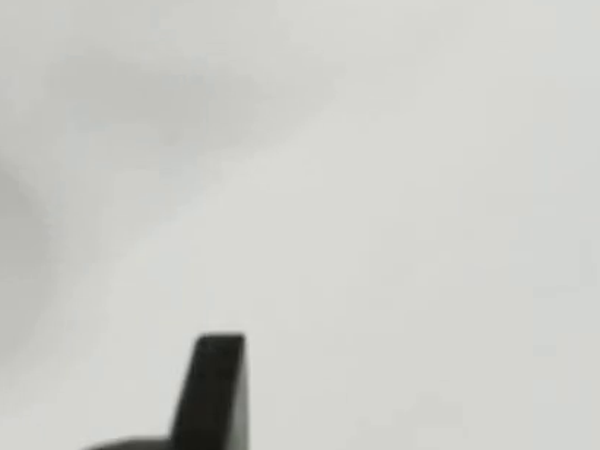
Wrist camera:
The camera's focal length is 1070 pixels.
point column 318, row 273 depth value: 52.4 cm
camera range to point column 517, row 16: 47.8 cm
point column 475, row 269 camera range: 53.9 cm
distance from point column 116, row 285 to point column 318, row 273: 9.8 cm
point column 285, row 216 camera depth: 50.6 cm
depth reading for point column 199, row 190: 49.1 cm
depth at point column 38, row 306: 50.5 cm
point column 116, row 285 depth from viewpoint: 50.7 cm
